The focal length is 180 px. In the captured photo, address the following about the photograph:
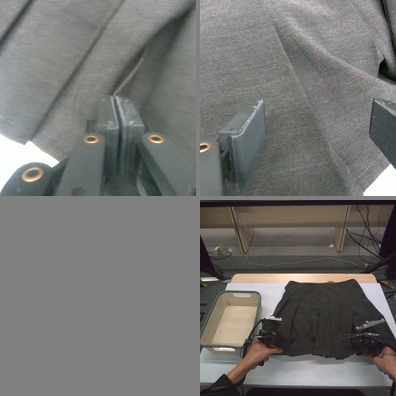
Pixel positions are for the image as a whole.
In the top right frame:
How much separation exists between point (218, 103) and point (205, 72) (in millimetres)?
31

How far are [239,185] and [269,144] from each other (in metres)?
0.066

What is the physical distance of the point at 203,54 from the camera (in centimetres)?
14.6

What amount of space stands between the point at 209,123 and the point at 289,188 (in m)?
0.076

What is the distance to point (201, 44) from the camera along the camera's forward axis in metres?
0.147

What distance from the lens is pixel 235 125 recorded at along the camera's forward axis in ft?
0.240

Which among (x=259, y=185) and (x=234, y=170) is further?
(x=259, y=185)

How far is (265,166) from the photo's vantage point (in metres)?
0.136

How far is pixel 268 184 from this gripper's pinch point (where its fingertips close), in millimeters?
71

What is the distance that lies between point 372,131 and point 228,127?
7.3 centimetres

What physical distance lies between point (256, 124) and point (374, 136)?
6.2 cm

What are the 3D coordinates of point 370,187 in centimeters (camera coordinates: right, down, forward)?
(6.7, 8.3, 16.0)

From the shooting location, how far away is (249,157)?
0.077 meters

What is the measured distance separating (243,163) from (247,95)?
0.236 ft

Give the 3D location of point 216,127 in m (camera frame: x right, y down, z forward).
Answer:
(-0.054, 0.019, 0.120)

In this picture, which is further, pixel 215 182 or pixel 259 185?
pixel 259 185

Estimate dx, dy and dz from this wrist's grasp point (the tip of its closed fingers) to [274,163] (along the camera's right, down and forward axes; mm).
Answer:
(-31, 44, 25)

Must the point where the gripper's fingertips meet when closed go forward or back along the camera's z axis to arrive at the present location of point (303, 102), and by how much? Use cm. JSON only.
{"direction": "forward", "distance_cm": 3.4}

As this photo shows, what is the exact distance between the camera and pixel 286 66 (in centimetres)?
14.9

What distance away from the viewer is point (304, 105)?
147 millimetres

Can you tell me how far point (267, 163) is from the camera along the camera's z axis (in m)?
0.137

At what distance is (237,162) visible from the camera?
0.068 m

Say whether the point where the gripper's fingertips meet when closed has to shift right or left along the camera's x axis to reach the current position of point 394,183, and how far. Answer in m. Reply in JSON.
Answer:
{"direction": "right", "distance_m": 0.081}

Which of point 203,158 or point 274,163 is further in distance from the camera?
point 274,163

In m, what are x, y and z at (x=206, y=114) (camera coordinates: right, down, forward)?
(-0.067, 0.012, 0.132)
